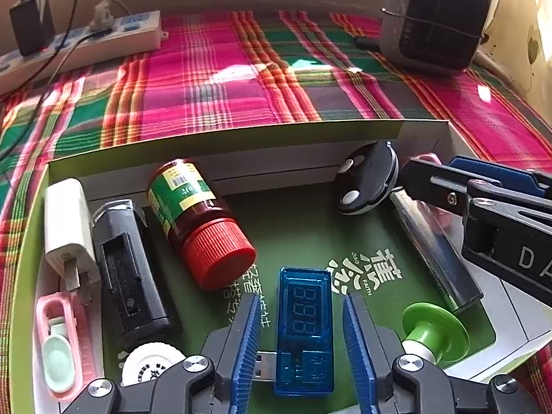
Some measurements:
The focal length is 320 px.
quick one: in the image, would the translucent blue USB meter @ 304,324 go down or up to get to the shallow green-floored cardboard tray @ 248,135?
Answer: up
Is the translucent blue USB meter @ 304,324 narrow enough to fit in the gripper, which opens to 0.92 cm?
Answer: no
